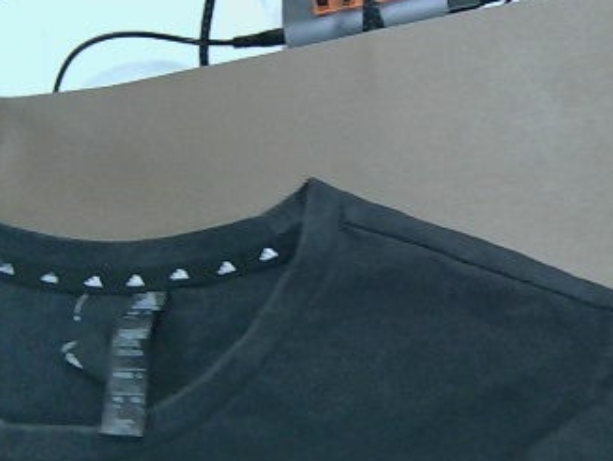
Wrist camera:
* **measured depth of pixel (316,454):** 13.5in.
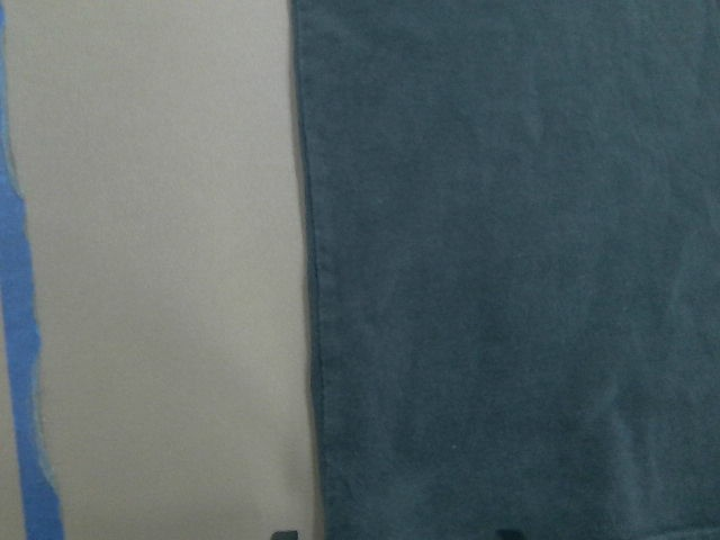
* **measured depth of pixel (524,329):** 7.4in.
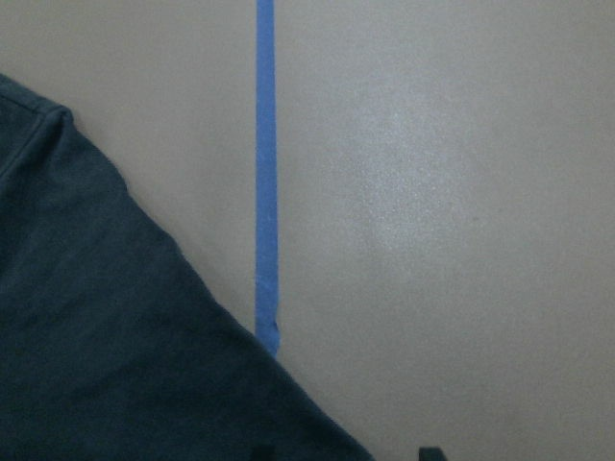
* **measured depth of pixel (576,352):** 6.4in.
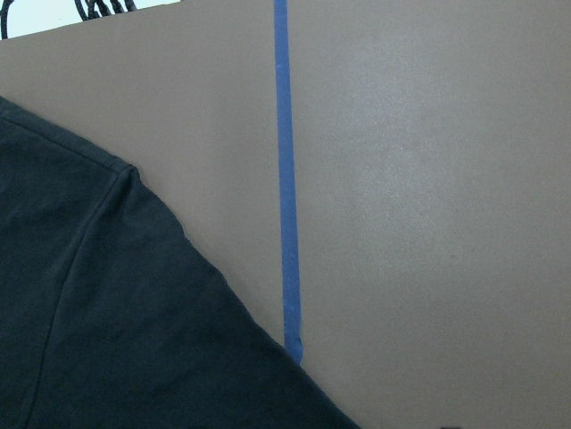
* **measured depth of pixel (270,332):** 9.0in.
